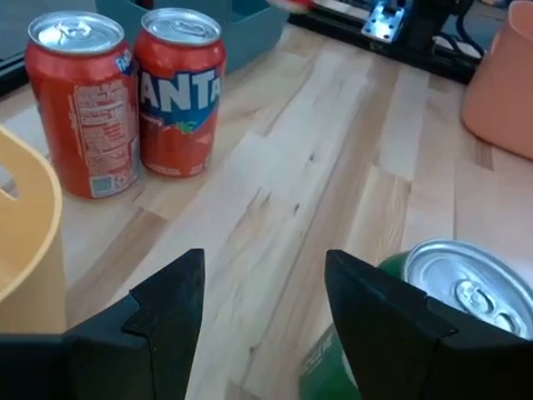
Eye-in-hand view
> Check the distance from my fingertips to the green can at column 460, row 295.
Around 0.076 m
